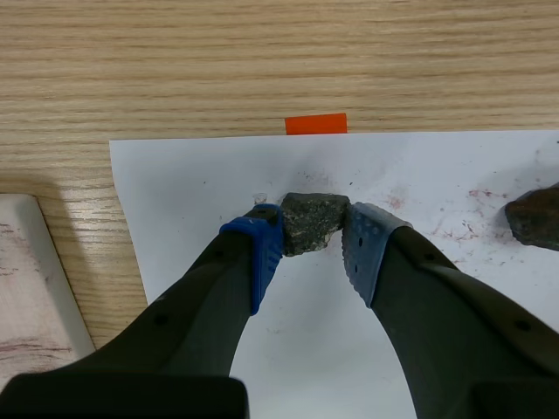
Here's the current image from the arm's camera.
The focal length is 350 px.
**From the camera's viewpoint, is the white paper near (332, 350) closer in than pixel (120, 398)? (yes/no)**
No.

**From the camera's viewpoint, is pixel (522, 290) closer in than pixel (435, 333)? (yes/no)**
No.

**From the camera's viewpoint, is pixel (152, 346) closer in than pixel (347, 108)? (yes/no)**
Yes.

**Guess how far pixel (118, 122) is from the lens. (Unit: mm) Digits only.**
113

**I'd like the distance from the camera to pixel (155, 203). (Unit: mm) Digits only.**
125

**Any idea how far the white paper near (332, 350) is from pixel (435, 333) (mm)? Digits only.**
78

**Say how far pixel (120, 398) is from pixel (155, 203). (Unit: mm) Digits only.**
86

